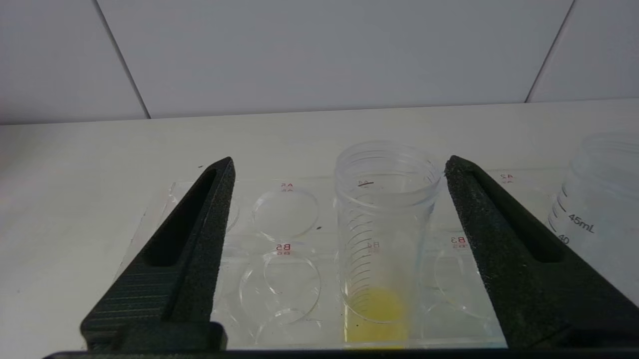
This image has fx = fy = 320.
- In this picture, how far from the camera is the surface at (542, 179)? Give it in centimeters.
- That's 26.5 centimeters.
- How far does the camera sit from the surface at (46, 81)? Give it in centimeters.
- Roughly 31.4 centimeters from the viewpoint.
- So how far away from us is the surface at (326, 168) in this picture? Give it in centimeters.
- Close to 28.1 centimeters.
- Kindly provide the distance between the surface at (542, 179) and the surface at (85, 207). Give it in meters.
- 0.374 meters
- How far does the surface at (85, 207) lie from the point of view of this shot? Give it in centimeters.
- I'd estimate 25.7 centimeters.
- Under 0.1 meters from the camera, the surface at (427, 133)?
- no
